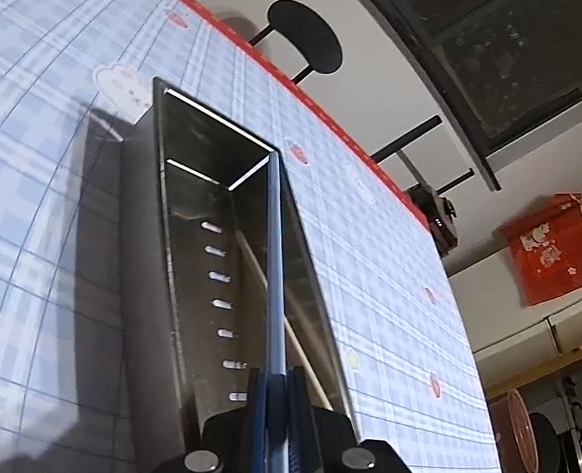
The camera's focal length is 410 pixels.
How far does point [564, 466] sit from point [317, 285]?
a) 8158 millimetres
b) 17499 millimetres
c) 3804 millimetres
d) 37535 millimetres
c)
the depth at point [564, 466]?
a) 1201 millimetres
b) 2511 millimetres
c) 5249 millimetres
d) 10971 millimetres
b)
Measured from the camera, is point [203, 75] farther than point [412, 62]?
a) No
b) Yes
a)
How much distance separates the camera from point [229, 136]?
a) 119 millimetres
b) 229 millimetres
b)
